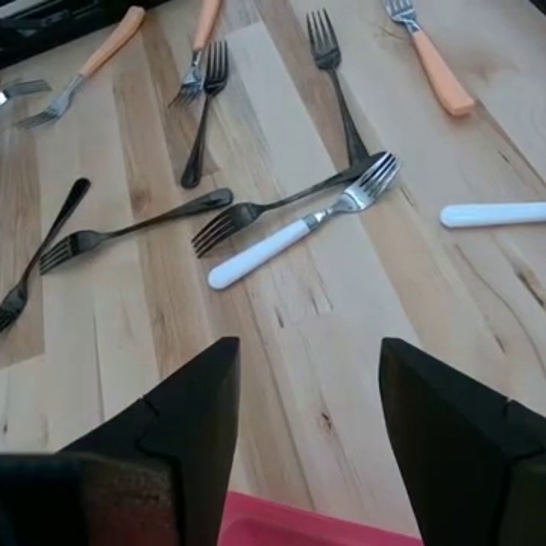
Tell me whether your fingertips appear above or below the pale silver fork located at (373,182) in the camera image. Below.
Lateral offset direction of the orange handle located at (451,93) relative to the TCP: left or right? Right.
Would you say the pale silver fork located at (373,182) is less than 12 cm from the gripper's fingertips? No.
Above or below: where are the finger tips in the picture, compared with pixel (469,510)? Above.
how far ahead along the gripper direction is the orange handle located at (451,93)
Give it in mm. Roughly 331 mm.
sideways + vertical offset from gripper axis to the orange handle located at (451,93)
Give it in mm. 141 mm right, then 54 mm up.
